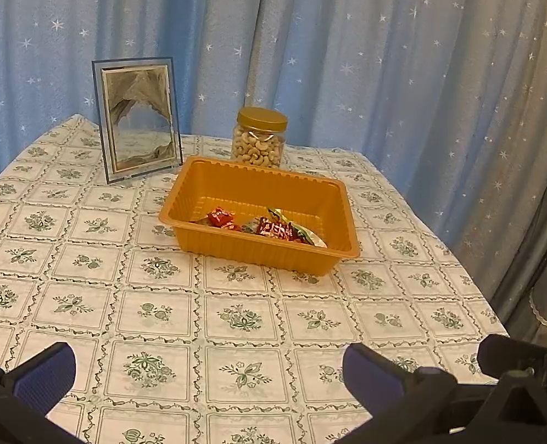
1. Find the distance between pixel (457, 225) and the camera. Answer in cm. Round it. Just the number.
143
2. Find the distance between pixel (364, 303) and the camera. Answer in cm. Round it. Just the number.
55
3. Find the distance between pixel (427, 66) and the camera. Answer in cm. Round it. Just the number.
107
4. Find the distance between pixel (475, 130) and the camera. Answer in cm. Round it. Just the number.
109
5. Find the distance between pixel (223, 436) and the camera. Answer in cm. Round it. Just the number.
34
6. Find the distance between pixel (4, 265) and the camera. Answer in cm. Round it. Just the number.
47
